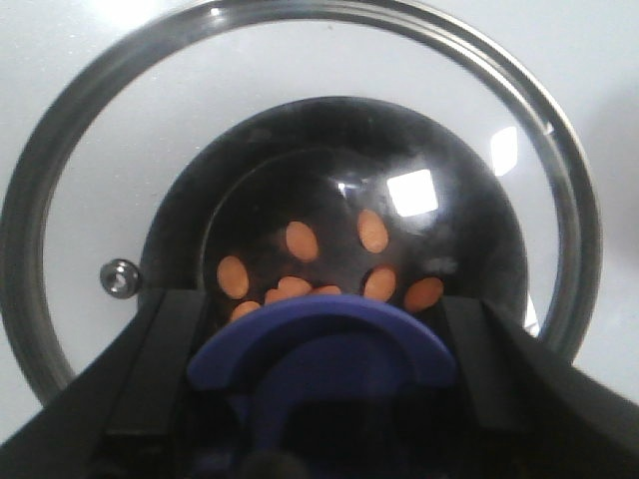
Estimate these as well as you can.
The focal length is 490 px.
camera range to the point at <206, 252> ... 285 mm
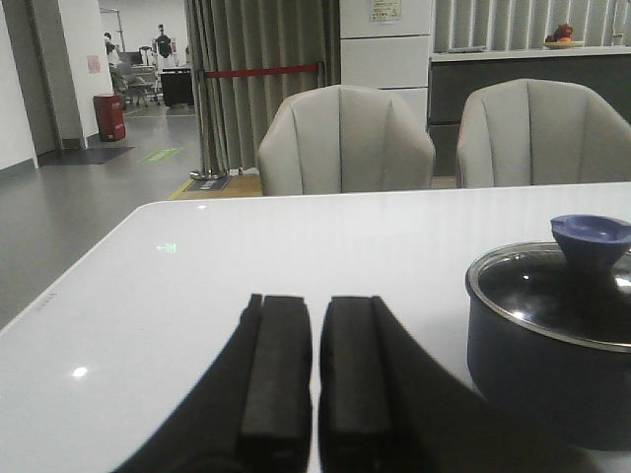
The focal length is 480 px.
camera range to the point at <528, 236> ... 709 mm
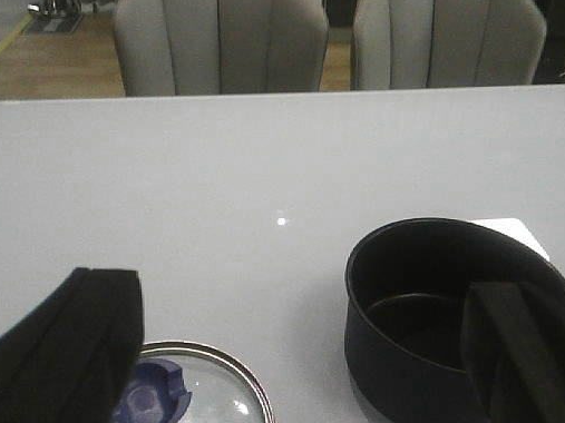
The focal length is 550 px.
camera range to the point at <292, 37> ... 1291 mm
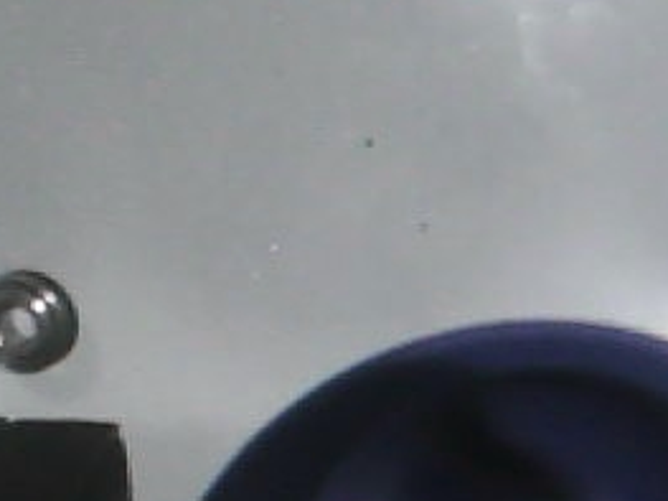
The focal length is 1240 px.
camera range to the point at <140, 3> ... 147 mm
